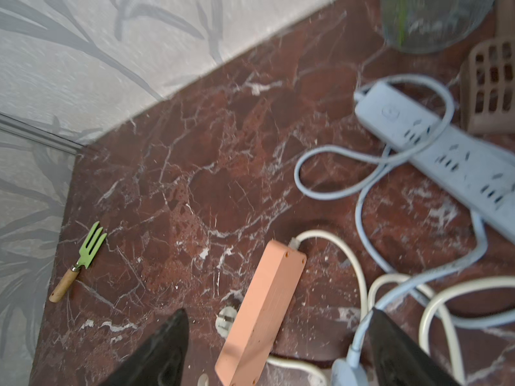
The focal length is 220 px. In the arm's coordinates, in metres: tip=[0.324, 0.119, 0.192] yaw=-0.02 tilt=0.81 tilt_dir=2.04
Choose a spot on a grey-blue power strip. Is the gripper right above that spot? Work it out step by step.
Grey-blue power strip: pixel (477, 173)
Spot straight below the gripper: (349, 274)
Offset right in the image ≈ 0.129 m
Offset up in the image ≈ 0.095 m
Image right, in the arm's axes = (cos(yaw), sin(yaw)) = (cos(-0.02), sin(-0.02)) = (1.000, -0.020)
Image up, in the arm's axes = (-sin(yaw), cos(yaw)) = (0.020, 1.000)
Move = offset right × image right + offset up × image up = 0.129 × (1.000, -0.020) + 0.095 × (0.020, 1.000) = (0.131, 0.092) m
Target = tip + move = (0.324, 0.119) + (0.131, 0.092) = (0.455, 0.211) m
Length of the move = √(0.131² + 0.092²) = 0.160 m
Lined up (within 0.02 m)? 0.160 ≥ 0.02, so no
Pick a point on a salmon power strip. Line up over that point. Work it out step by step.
Salmon power strip: pixel (262, 310)
Spot straight below the gripper: (349, 274)
Offset right in the image ≈ -0.089 m
Offset up in the image ≈ -0.037 m
Image right, in the arm's axes = (cos(yaw), sin(yaw)) = (cos(-0.02), sin(-0.02)) = (1.000, -0.020)
Image up, in the arm's axes = (-sin(yaw), cos(yaw)) = (0.020, 1.000)
Move = offset right × image right + offset up × image up = -0.089 × (1.000, -0.020) + (-0.037) × (0.020, 1.000) = (-0.090, -0.035) m
Target = tip + move = (0.324, 0.119) + (-0.090, -0.035) = (0.234, 0.084) m
Length of the move = √((-0.090)² + (-0.035)²) = 0.097 m
Lined up already (within 0.02 m)? 0.097 ≥ 0.02, so no
